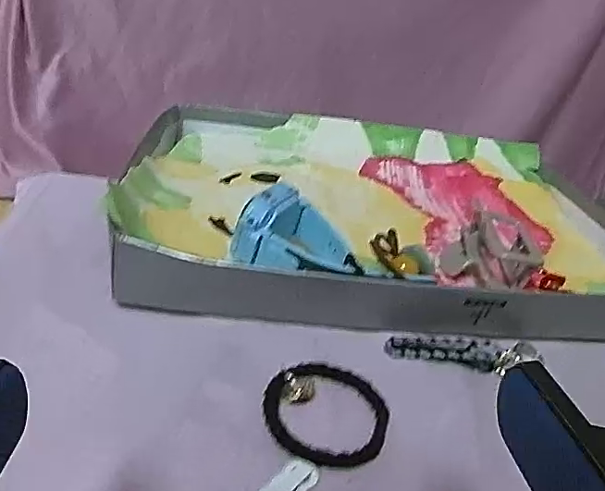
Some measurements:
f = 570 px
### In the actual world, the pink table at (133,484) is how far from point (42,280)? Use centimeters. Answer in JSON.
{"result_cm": 13.2}

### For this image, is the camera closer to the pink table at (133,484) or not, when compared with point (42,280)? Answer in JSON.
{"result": true}

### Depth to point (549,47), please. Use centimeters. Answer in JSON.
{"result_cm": 106.5}

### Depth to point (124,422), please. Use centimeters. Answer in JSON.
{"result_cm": 20.2}

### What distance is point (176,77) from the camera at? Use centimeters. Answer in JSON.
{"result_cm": 98.8}

